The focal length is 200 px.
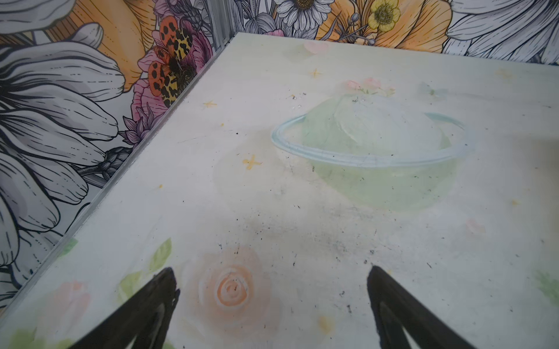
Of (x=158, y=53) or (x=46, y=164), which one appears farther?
(x=158, y=53)

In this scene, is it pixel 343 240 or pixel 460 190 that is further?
pixel 460 190

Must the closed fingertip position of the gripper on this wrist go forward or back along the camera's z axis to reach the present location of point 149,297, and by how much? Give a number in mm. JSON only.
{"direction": "back", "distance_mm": 20}

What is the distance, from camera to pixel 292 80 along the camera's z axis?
363 millimetres

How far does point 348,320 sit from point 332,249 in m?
0.053

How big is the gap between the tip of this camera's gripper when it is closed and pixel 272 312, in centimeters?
9.6

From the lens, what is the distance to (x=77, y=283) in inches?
7.25

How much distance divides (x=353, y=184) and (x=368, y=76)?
0.762ft

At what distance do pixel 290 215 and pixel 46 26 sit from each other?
12.36 inches

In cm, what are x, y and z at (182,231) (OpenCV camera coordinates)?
(-9.8, 6.2, 20.9)

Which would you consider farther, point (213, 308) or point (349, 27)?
point (349, 27)

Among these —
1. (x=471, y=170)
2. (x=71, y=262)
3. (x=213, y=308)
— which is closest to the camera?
(x=213, y=308)

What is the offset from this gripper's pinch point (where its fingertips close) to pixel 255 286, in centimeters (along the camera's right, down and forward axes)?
(-1.7, 4.9, 8.4)

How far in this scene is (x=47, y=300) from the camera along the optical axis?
17.7 centimetres

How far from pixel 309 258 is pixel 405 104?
0.914 ft

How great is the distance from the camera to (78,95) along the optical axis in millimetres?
239

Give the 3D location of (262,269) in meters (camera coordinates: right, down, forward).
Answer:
(-0.011, 0.089, 0.186)

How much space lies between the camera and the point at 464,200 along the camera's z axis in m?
0.219

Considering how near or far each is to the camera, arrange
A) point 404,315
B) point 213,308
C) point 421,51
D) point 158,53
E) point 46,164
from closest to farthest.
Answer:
point 404,315 → point 213,308 → point 46,164 → point 158,53 → point 421,51

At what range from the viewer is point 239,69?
1.271 feet

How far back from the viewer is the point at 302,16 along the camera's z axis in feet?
1.431

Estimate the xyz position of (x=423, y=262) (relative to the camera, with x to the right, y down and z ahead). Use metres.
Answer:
(0.141, 0.083, 0.184)

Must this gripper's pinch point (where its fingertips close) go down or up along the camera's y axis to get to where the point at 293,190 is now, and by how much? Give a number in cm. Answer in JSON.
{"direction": "up", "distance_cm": 2.8}

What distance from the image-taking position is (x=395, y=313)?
7.7 cm

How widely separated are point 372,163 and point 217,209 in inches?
7.83

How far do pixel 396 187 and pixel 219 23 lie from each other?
1.662ft

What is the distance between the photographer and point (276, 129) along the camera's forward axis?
0.957ft
